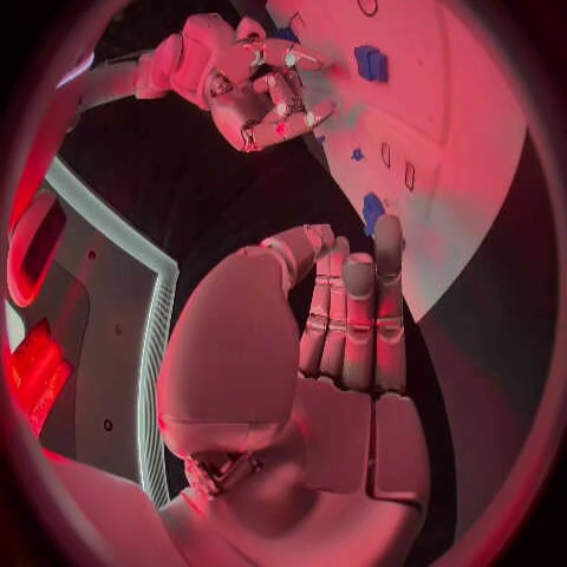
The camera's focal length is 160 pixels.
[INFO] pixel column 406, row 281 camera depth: 21.5 cm
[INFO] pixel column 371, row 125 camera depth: 12.7 cm
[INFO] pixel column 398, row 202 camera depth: 15.3 cm
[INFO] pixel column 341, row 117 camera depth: 17.8 cm
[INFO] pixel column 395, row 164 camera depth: 12.1 cm
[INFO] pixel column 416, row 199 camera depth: 11.4 cm
